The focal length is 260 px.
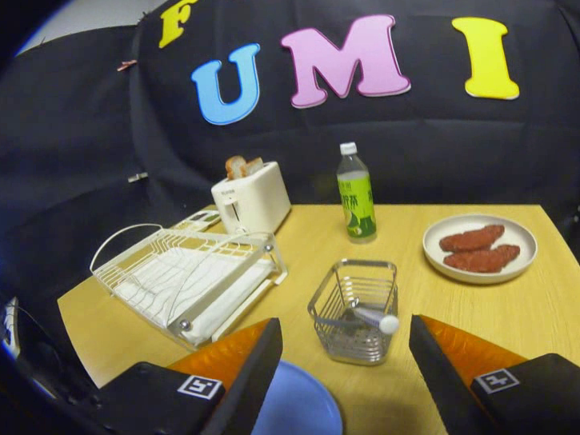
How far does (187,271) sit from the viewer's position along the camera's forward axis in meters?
0.544

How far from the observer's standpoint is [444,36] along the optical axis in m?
0.423

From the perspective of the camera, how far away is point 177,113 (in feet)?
3.088

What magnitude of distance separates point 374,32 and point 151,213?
4.085 ft

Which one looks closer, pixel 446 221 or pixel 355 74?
pixel 446 221

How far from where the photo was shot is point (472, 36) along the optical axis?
384 millimetres

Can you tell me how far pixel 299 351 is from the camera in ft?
0.914

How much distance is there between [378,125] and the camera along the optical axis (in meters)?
0.628

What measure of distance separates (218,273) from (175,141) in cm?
79.5

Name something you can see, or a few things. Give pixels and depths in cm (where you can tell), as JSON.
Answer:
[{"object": "wire basket", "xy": [357, 310]}, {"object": "green bottle", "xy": [357, 194], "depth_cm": 44.6}, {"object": "wooden table", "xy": [532, 318], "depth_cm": 18.6}, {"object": "white toaster", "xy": [250, 197], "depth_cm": 56.1}, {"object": "white dish rack", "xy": [188, 275], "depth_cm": 52.6}, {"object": "blue plate", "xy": [296, 422]}]

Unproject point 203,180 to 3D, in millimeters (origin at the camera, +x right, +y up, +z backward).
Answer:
(-367, 174, -1049)

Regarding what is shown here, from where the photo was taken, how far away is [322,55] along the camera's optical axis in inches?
23.49

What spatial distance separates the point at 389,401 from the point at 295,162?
0.741 meters

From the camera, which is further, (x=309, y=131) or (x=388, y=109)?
(x=309, y=131)

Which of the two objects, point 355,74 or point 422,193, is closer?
point 355,74

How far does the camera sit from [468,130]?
1.709 ft

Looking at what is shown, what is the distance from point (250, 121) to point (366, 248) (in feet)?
1.995

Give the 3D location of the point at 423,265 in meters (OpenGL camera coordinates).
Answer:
(0.208, -0.089, -0.370)
